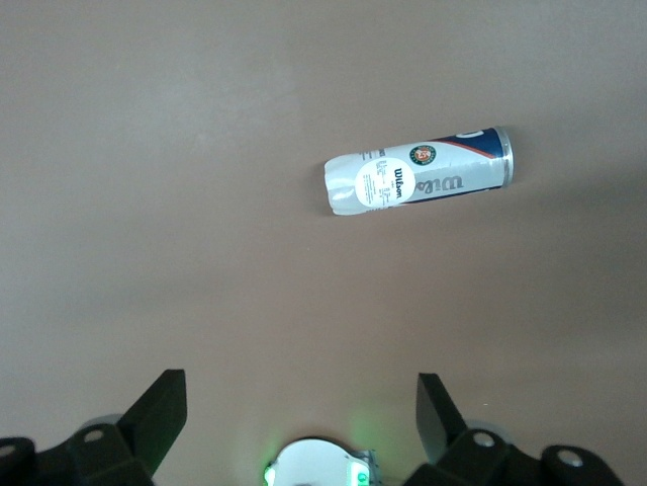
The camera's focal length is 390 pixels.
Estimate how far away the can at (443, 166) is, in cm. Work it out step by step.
True size ≈ 21.3 cm
Opposite edges: (327, 189), (511, 154)
Apparent size = sqrt((511 - 327)^2 + (189 - 154)^2) = 187 px
Distance = focal length * true size / apparent size = 390 * 21.3 / 187 = 44.4 cm
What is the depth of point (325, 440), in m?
0.68
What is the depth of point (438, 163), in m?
0.45
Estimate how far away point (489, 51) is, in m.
0.47
